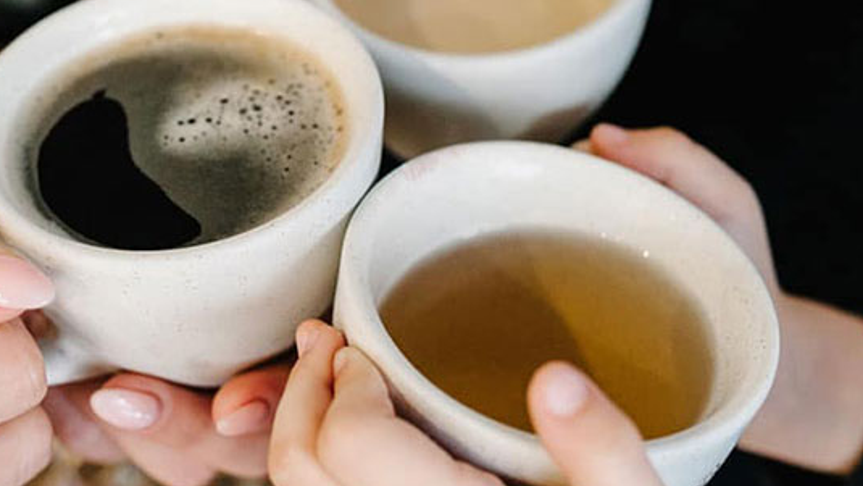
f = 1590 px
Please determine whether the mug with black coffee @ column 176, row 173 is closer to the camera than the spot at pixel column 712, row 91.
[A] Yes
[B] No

[A] Yes

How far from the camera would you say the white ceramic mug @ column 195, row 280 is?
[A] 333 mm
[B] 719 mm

[A] 333 mm

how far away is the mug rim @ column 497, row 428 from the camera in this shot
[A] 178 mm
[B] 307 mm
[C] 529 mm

[B] 307 mm

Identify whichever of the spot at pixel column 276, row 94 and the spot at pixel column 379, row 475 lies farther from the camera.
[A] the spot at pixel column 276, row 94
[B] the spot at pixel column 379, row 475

[A] the spot at pixel column 276, row 94

